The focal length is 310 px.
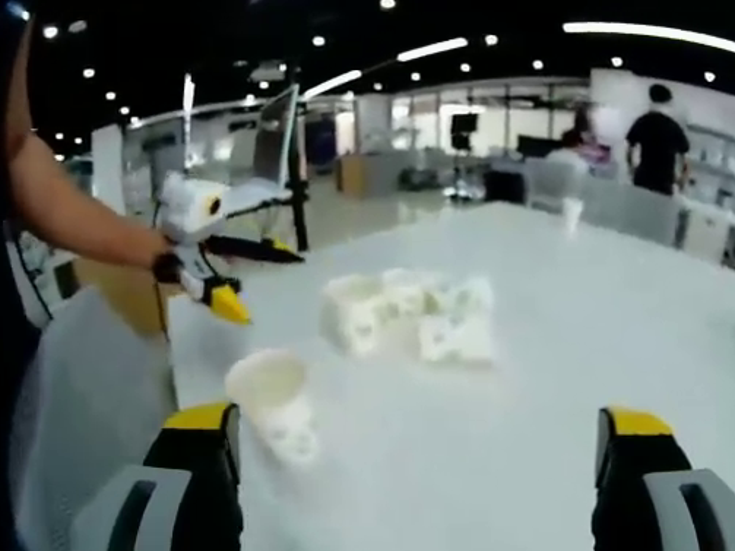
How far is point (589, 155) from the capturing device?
2.225 m

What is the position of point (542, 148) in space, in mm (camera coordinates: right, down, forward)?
(2888, -2186, 4312)

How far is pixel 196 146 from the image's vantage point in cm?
507.6

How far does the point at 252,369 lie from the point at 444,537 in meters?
0.207

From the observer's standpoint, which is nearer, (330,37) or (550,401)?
(550,401)

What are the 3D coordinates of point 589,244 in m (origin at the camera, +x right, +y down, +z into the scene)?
(0.595, -0.085, 0.680)

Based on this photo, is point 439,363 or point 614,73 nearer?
point 439,363

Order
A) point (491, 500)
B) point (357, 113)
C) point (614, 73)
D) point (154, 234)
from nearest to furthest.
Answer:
point (491, 500), point (154, 234), point (614, 73), point (357, 113)

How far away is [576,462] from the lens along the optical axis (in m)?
0.193

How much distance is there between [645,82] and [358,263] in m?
5.185

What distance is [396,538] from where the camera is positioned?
17.0cm

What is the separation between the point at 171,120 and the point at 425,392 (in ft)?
21.691

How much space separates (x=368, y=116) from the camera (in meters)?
5.557

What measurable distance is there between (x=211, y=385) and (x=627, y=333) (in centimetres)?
58.7

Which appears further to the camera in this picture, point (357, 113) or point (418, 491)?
point (357, 113)

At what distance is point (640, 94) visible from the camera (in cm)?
259.6

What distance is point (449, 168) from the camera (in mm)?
5641

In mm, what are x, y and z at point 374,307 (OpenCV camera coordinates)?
(8, 38, 362)

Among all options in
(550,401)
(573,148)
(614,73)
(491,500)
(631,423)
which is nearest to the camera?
(631,423)

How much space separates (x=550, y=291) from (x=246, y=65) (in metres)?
5.690

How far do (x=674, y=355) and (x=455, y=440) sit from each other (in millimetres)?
353

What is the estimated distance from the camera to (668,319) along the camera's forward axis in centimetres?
33.9

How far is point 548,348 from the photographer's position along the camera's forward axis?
0.347m
